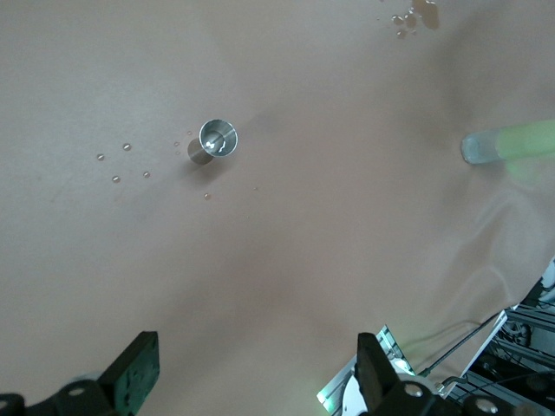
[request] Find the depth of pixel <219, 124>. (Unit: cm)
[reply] 41.8
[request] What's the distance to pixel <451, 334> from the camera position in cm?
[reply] 76.1
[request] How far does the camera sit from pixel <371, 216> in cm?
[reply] 66.1
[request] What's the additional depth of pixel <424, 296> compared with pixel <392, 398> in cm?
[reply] 62.4
